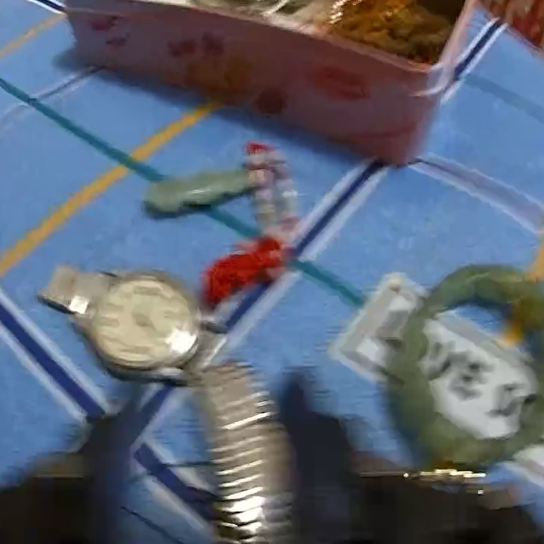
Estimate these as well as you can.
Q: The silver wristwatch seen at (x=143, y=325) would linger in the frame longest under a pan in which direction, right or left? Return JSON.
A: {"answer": "left"}
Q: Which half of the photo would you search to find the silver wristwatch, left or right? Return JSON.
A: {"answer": "left"}
